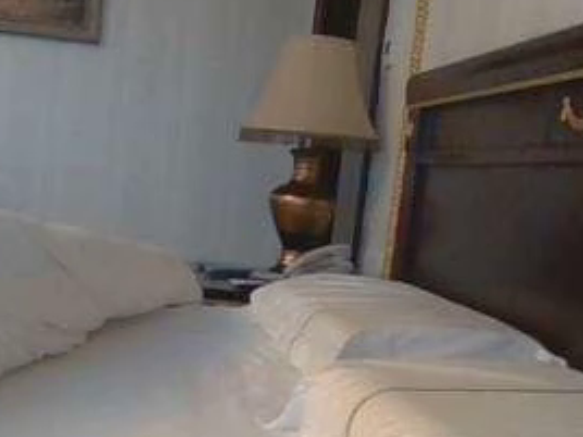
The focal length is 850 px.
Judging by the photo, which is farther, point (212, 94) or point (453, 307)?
point (212, 94)

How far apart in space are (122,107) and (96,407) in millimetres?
2825

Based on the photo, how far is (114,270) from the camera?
1.49 metres

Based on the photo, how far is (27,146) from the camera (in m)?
3.70

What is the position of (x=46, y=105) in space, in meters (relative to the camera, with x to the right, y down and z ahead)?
(-1.052, -0.480, 3.707)

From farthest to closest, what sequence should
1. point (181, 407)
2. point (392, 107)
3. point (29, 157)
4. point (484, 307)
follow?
point (29, 157), point (392, 107), point (484, 307), point (181, 407)

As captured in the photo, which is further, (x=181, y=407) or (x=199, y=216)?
(x=199, y=216)

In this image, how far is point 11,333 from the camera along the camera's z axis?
114.8cm

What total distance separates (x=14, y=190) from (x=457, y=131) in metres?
2.37

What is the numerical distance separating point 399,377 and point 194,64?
301.3 cm

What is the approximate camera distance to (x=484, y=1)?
1980mm

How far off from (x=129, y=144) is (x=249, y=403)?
2.74 m

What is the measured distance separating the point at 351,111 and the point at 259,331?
3.247 feet

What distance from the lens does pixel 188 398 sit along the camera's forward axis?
1161mm

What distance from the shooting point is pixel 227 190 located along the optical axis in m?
3.86

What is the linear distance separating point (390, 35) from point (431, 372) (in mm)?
1831

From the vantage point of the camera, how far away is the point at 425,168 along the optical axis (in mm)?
2133

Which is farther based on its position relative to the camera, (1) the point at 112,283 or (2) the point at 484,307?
(2) the point at 484,307

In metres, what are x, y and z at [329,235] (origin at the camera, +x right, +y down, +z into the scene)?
(0.116, 0.058, 2.643)

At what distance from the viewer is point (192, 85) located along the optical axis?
3.81 metres

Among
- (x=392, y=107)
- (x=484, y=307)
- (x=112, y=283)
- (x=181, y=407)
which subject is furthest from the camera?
(x=392, y=107)

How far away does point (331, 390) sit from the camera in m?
0.98

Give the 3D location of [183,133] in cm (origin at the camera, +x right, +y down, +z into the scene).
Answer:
(-47.6, -36.6, 381.7)
